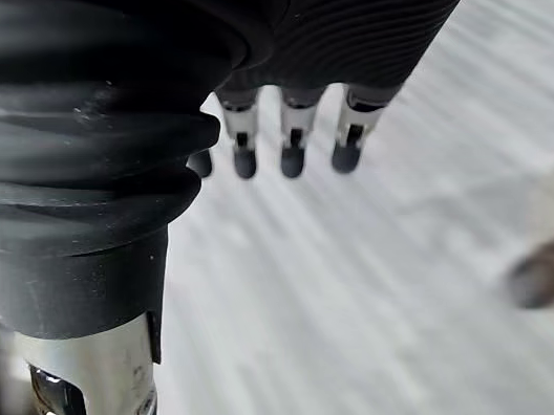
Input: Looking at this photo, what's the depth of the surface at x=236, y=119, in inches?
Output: 5.1
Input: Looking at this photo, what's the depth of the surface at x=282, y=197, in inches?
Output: 29.4
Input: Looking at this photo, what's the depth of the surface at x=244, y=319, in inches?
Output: 31.0
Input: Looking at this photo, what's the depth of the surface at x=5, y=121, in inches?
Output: 1.7
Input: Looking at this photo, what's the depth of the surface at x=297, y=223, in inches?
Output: 28.2
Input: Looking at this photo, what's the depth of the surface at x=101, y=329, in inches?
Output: 2.8
